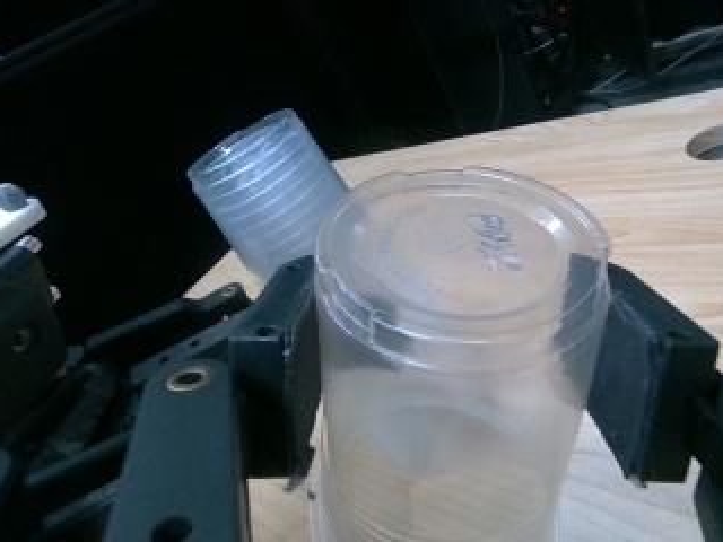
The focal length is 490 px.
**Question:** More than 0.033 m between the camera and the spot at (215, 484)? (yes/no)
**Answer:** Yes

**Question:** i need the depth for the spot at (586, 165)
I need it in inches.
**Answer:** Approximately 15.7 in

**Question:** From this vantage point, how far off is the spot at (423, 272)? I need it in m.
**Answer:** Approximately 0.079 m

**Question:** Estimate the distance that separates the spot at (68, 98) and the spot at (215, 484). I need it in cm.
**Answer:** Approximately 115.7 cm

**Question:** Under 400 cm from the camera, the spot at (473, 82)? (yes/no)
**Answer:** Yes

